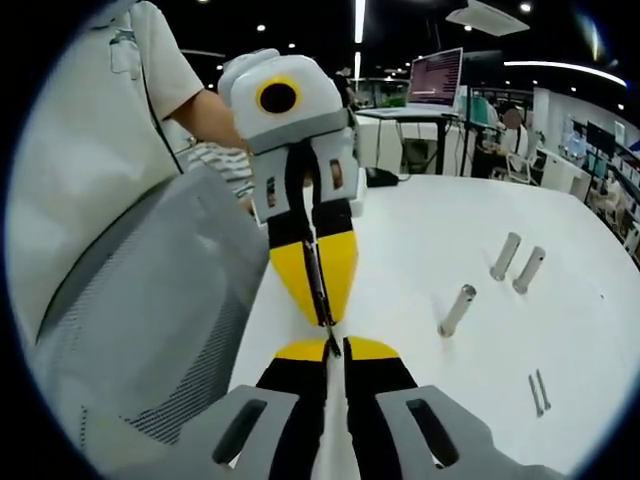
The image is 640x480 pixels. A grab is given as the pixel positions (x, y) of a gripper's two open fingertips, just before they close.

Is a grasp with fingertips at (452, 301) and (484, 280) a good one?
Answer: No

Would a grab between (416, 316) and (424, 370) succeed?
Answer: No

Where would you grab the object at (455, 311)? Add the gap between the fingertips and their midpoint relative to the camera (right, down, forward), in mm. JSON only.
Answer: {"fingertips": [[447, 298], [467, 328]], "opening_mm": 36, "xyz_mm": [111, 60, 155]}

